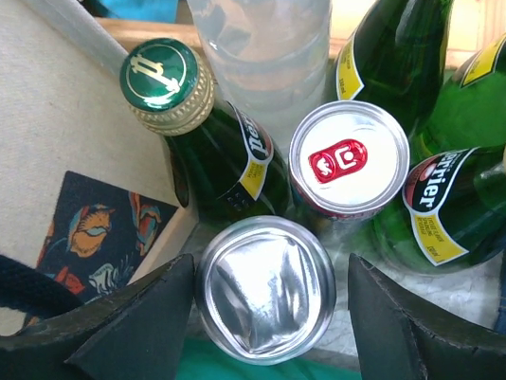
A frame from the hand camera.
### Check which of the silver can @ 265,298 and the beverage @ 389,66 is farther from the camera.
The beverage

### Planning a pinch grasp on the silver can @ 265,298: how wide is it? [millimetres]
Roughly 47 mm

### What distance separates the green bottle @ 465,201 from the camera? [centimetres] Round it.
Roughly 15 cm

